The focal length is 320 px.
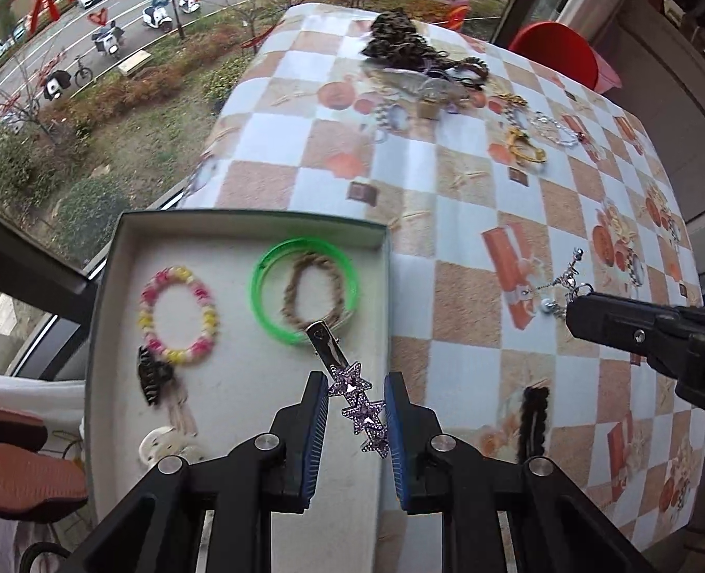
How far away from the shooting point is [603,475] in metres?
0.21

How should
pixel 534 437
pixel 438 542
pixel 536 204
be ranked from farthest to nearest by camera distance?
pixel 536 204 → pixel 534 437 → pixel 438 542

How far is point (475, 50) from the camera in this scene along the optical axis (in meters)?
0.39

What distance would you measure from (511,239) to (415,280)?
112 mm

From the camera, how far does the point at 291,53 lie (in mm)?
327

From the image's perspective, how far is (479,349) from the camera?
0.24 meters

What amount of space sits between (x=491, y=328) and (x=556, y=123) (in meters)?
0.34

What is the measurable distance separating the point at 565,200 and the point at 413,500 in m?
0.37

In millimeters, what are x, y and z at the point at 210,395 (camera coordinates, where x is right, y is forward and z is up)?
(-101, 202, -76)

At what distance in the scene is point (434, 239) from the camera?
0.871 feet

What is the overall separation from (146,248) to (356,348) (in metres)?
0.19

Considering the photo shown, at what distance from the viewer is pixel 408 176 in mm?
283

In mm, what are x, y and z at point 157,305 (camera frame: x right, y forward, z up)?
(-152, 216, -13)

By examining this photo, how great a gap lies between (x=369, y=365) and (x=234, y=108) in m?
0.29

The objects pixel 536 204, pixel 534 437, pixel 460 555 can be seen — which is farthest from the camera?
pixel 536 204

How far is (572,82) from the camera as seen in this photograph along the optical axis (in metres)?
0.42

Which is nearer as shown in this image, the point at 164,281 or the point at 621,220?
the point at 164,281

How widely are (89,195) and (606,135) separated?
1664mm

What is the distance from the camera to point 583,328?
11.3 cm

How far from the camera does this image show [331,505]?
0.19m

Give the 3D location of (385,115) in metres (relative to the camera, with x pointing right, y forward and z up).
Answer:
(0.035, 0.305, 0.182)

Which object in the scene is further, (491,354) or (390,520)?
(491,354)
